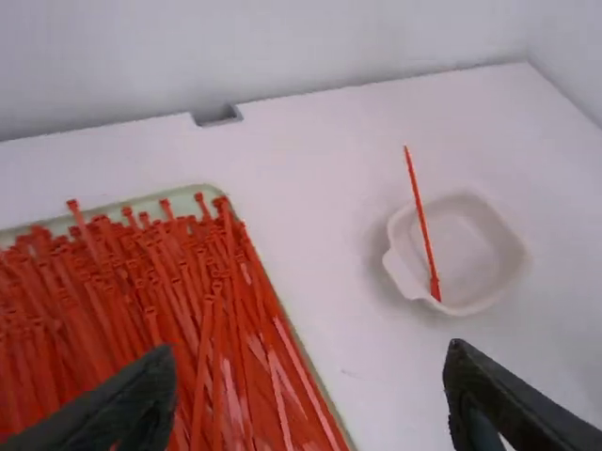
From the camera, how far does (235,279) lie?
0.360 meters

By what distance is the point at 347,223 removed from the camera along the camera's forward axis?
1.511 ft

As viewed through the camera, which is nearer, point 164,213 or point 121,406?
point 121,406

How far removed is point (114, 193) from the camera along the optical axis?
0.391 meters

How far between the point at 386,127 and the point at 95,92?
0.403 metres

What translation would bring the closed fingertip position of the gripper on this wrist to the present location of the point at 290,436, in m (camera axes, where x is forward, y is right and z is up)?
(0.213, -0.016, -0.141)

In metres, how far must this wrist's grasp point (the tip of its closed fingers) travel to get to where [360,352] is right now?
0.302

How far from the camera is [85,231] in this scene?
1.132ft

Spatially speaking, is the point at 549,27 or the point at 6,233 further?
the point at 549,27

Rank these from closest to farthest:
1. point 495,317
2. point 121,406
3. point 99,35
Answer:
point 121,406, point 99,35, point 495,317

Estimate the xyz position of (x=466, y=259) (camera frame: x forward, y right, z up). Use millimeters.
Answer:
(482, 206, -40)

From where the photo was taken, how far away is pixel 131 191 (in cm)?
39.9

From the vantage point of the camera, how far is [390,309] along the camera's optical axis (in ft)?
1.357

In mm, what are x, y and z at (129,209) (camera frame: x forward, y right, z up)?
(369, -182, 19)

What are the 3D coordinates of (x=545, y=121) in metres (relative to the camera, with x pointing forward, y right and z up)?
(0.747, 0.484, 0.221)

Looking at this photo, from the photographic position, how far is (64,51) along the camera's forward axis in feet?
1.201

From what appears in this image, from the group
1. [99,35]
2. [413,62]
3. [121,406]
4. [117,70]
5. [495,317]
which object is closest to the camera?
[121,406]

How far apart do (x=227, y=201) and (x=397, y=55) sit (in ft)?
1.444

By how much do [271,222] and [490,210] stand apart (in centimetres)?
29.9

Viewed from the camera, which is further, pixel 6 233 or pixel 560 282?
pixel 560 282

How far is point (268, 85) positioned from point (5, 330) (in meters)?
0.430

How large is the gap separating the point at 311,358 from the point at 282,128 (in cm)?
31.4

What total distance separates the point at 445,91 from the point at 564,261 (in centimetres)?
36.7

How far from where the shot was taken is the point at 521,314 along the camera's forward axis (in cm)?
46.3

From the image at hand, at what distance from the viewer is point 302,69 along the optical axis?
55.4cm

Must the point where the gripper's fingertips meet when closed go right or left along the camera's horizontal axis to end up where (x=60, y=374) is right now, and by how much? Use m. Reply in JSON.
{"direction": "left", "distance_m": 0.194}

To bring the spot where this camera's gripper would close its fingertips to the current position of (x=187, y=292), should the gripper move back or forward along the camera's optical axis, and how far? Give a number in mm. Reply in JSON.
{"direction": "forward", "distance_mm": 246}
